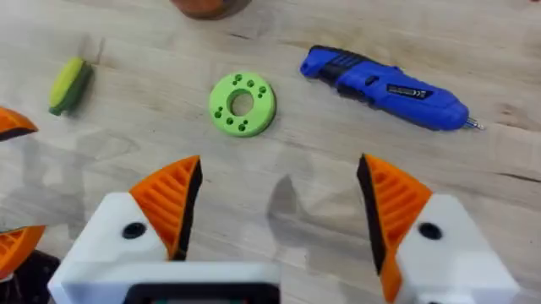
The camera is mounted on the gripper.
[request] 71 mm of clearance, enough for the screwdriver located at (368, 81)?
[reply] yes
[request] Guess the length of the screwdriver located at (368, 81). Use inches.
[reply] From one end to the other, the screwdriver located at (368, 81) is roughly 9.1 in.
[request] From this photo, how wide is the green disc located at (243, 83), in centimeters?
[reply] Measured across, the green disc located at (243, 83) comes to 9.1 cm.
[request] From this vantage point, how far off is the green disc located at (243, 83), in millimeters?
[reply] The distance from the camera to the green disc located at (243, 83) is 416 mm.
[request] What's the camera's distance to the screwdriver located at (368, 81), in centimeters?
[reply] In this image, the depth of the screwdriver located at (368, 81) is roughly 37.2 cm.
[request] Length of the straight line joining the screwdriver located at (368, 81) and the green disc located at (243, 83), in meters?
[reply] The distance separating the screwdriver located at (368, 81) and the green disc located at (243, 83) is roughly 0.162 m.
